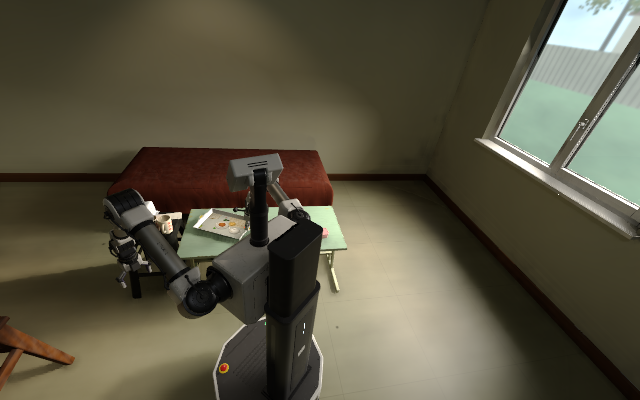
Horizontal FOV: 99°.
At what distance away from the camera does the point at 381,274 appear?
92.17 inches

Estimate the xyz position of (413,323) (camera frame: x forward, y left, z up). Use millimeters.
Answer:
(1991, -679, -897)

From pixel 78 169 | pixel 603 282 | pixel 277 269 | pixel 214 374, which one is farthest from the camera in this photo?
pixel 78 169

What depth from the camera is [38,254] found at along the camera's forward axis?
7.022 ft

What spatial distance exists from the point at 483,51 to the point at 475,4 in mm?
443

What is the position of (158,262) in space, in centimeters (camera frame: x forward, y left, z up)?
(82.7, 48.7, -18.9)

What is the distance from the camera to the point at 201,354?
1667 mm

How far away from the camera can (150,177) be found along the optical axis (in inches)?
91.60

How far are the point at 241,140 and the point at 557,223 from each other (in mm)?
2983

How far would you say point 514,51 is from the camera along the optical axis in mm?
2442

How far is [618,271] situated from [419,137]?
7.209 feet

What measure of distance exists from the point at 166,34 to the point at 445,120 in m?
3.08

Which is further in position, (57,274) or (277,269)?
(57,274)

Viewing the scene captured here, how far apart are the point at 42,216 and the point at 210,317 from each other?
1983 mm

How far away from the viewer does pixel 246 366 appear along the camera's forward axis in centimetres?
140.5

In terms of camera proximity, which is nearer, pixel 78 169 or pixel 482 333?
pixel 482 333

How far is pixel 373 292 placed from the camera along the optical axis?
7.147 feet

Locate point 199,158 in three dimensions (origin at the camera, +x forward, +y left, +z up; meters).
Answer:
(2.689, 1.182, 0.407)

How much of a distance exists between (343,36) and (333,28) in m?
0.12

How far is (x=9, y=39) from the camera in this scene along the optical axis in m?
2.22

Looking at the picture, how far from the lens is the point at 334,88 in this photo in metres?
2.91

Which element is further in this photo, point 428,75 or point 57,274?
point 428,75

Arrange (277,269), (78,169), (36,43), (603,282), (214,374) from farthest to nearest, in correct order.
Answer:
(78,169)
(36,43)
(603,282)
(214,374)
(277,269)
